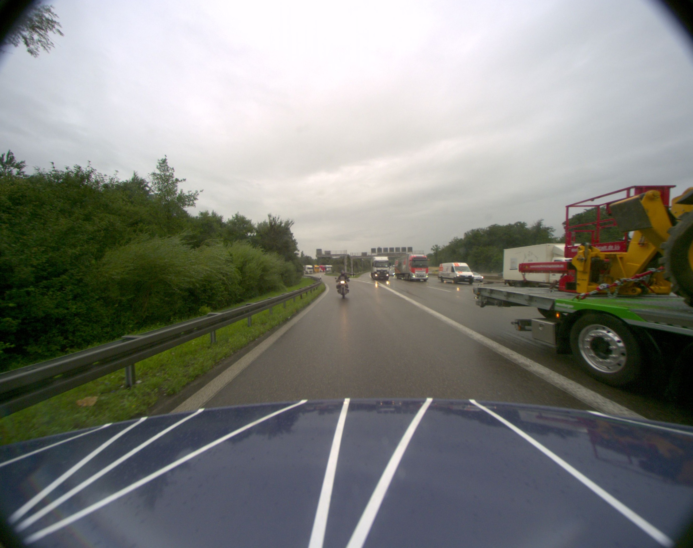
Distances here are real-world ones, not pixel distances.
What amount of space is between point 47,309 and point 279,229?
32.5 m

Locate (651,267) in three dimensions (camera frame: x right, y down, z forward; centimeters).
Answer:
(330, -10, 264)

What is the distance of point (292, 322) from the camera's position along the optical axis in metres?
9.32

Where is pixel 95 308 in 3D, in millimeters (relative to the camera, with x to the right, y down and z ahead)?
(-7616, 969, 7353)

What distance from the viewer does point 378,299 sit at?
46.1ft

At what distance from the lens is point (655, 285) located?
2612 mm

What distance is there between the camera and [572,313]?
3441 millimetres

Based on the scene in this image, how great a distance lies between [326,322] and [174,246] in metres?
6.68

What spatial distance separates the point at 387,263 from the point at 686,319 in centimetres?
3882

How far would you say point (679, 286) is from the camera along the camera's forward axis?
250 cm

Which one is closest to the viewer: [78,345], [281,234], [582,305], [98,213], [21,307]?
[582,305]

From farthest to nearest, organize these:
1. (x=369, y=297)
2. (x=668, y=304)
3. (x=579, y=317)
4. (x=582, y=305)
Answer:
(x=369, y=297) > (x=582, y=305) > (x=579, y=317) > (x=668, y=304)

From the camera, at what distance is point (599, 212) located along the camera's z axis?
17.7 ft

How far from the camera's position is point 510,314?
4712mm

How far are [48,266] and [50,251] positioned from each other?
0.82 metres

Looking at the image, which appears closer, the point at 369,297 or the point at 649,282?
the point at 649,282

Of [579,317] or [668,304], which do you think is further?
[579,317]

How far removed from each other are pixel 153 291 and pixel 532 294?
12579 mm

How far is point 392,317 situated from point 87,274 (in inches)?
396

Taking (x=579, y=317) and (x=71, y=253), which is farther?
(x=71, y=253)

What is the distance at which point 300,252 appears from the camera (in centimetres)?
4465

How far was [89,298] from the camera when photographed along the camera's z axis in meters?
7.40

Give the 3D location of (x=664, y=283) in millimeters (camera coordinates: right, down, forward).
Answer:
(3331, 71, 2561)
